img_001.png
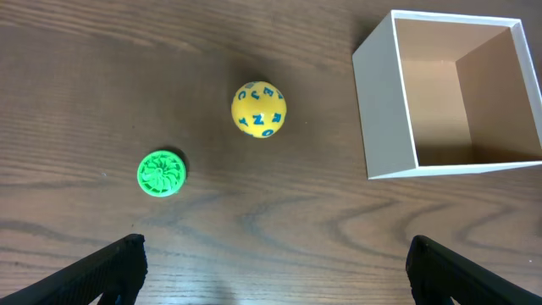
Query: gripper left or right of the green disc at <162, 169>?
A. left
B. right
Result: B
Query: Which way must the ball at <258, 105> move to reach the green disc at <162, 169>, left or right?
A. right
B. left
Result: B
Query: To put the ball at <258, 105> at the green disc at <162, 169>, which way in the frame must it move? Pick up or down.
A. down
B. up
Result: A
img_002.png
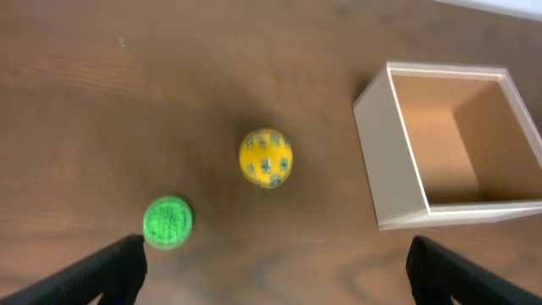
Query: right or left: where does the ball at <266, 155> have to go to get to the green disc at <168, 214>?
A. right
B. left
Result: B
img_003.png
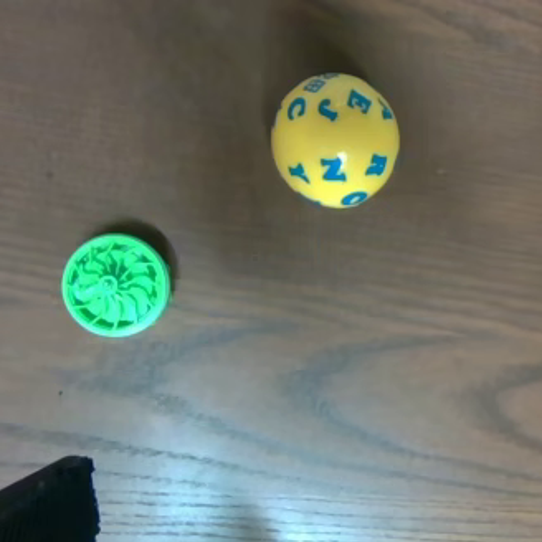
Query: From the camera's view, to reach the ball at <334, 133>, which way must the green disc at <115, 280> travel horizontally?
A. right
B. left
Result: A
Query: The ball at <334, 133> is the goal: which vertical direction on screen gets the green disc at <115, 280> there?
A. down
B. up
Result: B
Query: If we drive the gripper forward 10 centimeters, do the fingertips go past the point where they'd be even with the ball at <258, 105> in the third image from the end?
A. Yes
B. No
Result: B
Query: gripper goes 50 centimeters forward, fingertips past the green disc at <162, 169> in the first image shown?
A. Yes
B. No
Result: A
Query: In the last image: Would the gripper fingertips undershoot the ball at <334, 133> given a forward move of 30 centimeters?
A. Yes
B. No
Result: B
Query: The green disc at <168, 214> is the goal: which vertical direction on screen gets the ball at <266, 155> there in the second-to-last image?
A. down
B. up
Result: A
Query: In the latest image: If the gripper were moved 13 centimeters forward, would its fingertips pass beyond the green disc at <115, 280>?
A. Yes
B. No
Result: B
